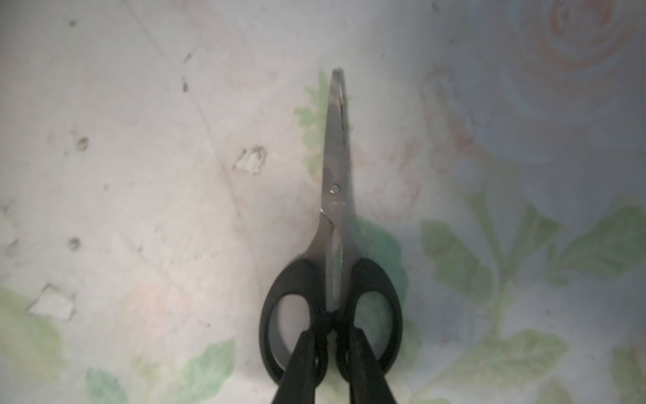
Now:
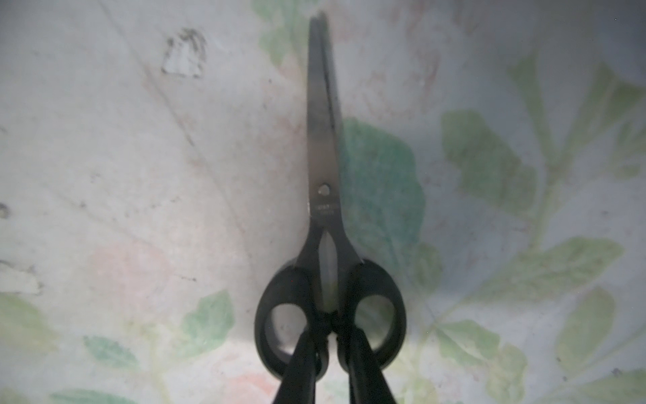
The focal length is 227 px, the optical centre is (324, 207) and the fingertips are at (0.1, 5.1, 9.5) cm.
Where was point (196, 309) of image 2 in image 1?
[202, 354]
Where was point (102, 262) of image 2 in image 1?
[136, 298]
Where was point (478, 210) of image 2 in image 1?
[449, 296]
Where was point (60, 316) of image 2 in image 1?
[77, 344]
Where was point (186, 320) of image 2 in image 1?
[190, 364]
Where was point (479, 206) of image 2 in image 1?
[450, 293]
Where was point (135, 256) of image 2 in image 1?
[165, 296]
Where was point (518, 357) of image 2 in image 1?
out of view
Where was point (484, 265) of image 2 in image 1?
[455, 344]
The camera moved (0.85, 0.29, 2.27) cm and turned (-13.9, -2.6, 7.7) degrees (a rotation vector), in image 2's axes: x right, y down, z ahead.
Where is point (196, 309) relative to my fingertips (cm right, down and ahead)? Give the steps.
Match in image 1: (202, 354)
Lens distortion: small, but non-square pixels can throw off triangulation
Depth ~ 8.5 cm
Right of the camera ~ -4.8 cm
Down from the camera ~ 3.6 cm
Offset = (right, down, depth) - fingertips = (-4.8, 3.6, 8.5) - (0.1, 5.1, 9.5) = (-4.9, -1.5, -1.0) cm
If I closed now, would that point be between the fingertips? maybe
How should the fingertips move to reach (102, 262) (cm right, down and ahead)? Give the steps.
Match in image 1: (136, 298)
Lens distortion: small
Corrected for the turn = (136, 298) rotated by (13.9, 2.6, -7.7) degrees = (174, 258)
Disparity in x = 174 - 102 = 72 px
Pixels from centre = 174 - 324 = -150 px
Depth = (focal length * move right - pixels from centre * move ahead) / disparity = (227 * 0.85 - (-150) * 2.27) / 72 = (192.95 - (-340.5)) / 72 = 533.45 / 72 = 7.4 cm
Right of the camera = (x - centre x) * depth / focal length = (102 - 324) * 7.4 / 227 = -7.2 cm
Down from the camera = (y - centre y) * depth / focal length = (262 - 207) * 7.4 / 227 = 1.8 cm
Offset = (right, down, depth) - fingertips = (-7.2, 1.8, 7.4) - (0.1, 5.1, 9.5) = (-7.3, -3.3, -2.1) cm
If I closed now, would that point be between the fingertips? no
